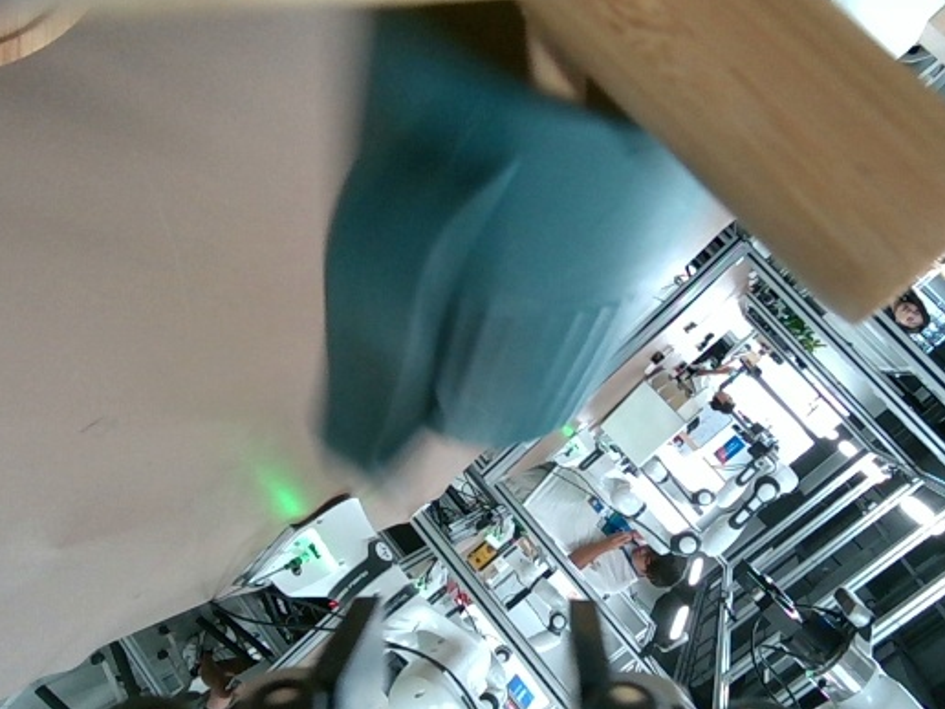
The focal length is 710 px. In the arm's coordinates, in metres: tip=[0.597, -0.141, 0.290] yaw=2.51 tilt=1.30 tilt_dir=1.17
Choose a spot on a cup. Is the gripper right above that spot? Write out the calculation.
Cup: pixel (497, 261)
Where the gripper would land: left of the picture
Offset right in the picture ≈ 0.051 m
Offset up in the picture ≈ 0.069 m
Picture right, in the arm's axes = (cos(yaw), sin(yaw)) = (cos(2.51), sin(2.51)) = (-0.807, 0.590)
Picture up, in the arm's axes = (-sin(yaw), cos(yaw)) = (-0.590, -0.807)
Move = offset right × picture right + offset up × picture up = 0.051 × (-0.807, 0.590) + 0.069 × (-0.590, -0.807) = (-0.082, -0.026) m
New position = tip + move = (0.597, -0.141) + (-0.082, -0.026) = (0.515, -0.167) m
Distance to move = √((-0.082)² + (-0.026)²) = 0.086 m
Lined up (within 0.02 m)? 0.086 ≥ 0.02, so no
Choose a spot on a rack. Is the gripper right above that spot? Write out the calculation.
Rack: pixel (790, 114)
Where the gripper would land: left of the picture
Offset right in the picture ≈ 0.075 m
Offset up in the picture ≈ 0.109 m
Picture right, in the arm's axes = (cos(yaw), sin(yaw)) = (cos(2.51), sin(2.51)) = (-0.807, 0.590)
Picture up, in the arm's axes = (-sin(yaw), cos(yaw)) = (-0.590, -0.807)
Move = offset right × picture right + offset up × picture up = 0.075 × (-0.807, 0.590) + 0.109 × (-0.590, -0.807) = (-0.125, -0.044) m
New position = tip + move = (0.597, -0.141) + (-0.125, -0.044) = (0.472, -0.185) m
Distance to move = √((-0.125)² + (-0.044)²) = 0.133 m
Lined up (within 0.02 m)? 0.133 ≥ 0.02, so no
